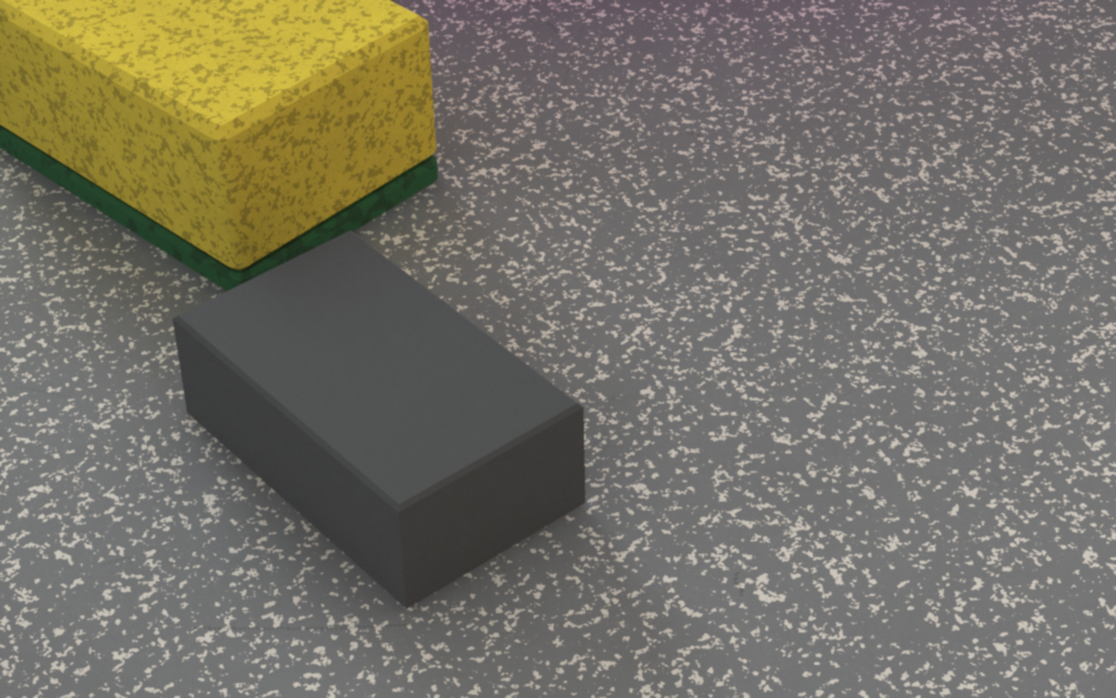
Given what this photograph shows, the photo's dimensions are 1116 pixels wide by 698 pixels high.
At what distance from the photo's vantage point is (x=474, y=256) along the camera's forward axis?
492 millimetres

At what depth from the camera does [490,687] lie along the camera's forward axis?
0.402m

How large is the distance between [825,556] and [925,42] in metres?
0.168

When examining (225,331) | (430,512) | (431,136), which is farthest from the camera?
(431,136)

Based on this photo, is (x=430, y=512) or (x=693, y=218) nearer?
(x=430, y=512)

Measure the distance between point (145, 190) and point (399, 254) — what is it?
5.2 centimetres

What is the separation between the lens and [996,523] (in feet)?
1.408

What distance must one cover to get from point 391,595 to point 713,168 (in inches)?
5.48

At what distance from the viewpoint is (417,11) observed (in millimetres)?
564

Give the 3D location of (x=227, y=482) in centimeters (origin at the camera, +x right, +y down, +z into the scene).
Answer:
(-6.0, 2.4, 44.2)

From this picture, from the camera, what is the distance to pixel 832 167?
513mm

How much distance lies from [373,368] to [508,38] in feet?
0.485

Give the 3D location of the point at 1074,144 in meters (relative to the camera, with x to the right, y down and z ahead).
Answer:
(0.109, -0.043, 0.518)

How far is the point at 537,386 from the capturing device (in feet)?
1.389

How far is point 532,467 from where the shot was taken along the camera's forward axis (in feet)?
1.374

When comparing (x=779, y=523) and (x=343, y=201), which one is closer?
(x=779, y=523)

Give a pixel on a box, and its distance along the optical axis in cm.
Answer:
(382, 415), 41.8 cm

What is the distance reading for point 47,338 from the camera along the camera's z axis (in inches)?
18.68
